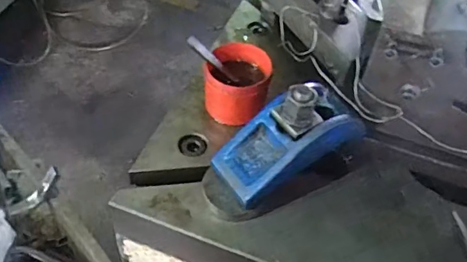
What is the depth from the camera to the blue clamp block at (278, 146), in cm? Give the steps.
Opposite edges: (222, 179), (342, 102)
True span across the line of sight ≈ 14.8 cm
Span in pixels = sqrt((342 - 222)^2 + (179 - 102)^2) = 143 px
Focal length ≈ 470 px
Distance = focal length * true span / span in pixels = 470 * 14.8 / 143 = 48.6 cm
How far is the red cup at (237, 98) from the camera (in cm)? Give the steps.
Opposite edges: (237, 41), (237, 125)
True span across the line of sight ≈ 10.3 cm
Span in pixels = 125 - 41 = 84 px
Distance = focal length * true span / span in pixels = 470 * 10.3 / 84 = 57.6 cm
